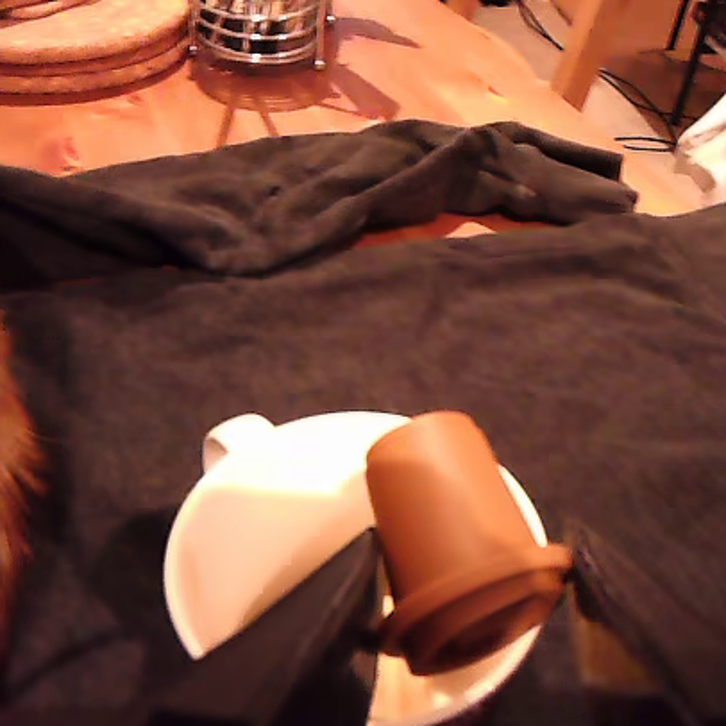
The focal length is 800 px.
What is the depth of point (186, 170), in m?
0.414
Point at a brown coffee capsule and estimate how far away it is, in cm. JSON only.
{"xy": [472, 578], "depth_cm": 11.0}
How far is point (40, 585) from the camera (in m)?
0.242
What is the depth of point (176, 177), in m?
0.408
